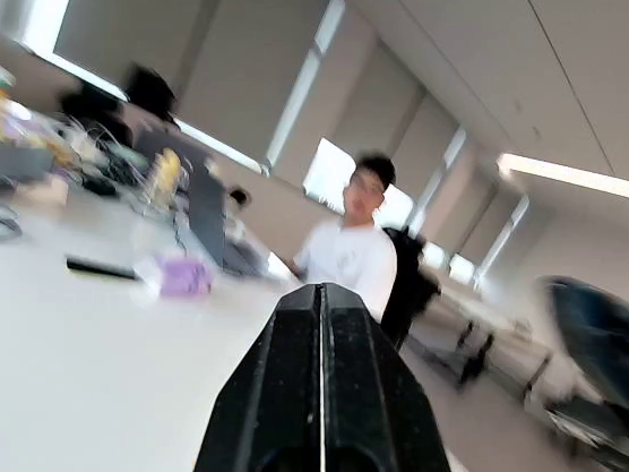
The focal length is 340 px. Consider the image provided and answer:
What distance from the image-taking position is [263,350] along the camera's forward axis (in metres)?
0.065

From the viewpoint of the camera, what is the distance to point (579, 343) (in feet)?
0.455

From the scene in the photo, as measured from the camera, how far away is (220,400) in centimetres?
5.9

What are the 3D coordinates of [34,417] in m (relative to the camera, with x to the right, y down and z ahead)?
(-0.269, 0.173, 0.313)

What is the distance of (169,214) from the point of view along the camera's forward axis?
3.846 feet

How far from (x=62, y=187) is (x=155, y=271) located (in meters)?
0.355

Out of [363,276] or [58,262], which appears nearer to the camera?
[58,262]

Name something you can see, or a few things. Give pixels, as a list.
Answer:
- light strip (571,170)

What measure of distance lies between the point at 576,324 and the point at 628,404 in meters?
0.037

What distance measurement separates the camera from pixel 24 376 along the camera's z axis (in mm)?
350

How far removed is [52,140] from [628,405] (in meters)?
1.415

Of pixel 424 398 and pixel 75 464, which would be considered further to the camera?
pixel 75 464

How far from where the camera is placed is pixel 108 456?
0.312 meters

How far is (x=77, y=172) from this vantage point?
1058 mm

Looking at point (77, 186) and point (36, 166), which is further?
point (77, 186)

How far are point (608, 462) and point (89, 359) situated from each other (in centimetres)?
50.2

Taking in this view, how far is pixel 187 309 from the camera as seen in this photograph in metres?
0.662

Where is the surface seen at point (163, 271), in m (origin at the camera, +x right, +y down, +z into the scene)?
(-0.293, 0.069, 0.662)
